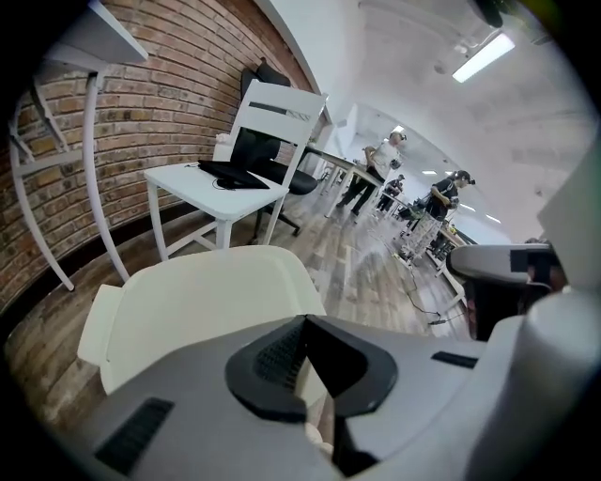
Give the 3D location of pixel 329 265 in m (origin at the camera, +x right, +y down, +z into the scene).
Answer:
(0.199, 0.150, 1.005)

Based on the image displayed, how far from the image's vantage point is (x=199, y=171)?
0.39 meters

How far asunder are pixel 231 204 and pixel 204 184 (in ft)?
0.42

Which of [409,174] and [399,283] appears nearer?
[399,283]

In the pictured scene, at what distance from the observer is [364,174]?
1585 mm

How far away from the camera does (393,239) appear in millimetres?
2548

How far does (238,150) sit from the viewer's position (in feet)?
2.17

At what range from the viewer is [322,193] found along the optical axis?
2.90m

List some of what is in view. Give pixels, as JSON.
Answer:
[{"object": "brick wall", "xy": [161, 103]}, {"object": "white chair", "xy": [192, 301]}]

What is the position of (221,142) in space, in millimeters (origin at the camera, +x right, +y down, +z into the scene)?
(-311, -397, 435)

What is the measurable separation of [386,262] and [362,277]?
2.174 feet

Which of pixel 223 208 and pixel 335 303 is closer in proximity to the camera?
pixel 223 208

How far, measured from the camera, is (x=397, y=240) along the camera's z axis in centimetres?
264.5

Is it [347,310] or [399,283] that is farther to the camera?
[399,283]

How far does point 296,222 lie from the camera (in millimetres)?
1345

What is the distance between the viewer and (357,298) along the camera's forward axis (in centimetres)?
85.0

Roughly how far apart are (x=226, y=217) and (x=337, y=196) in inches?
62.70

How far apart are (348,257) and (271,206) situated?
30.66 inches
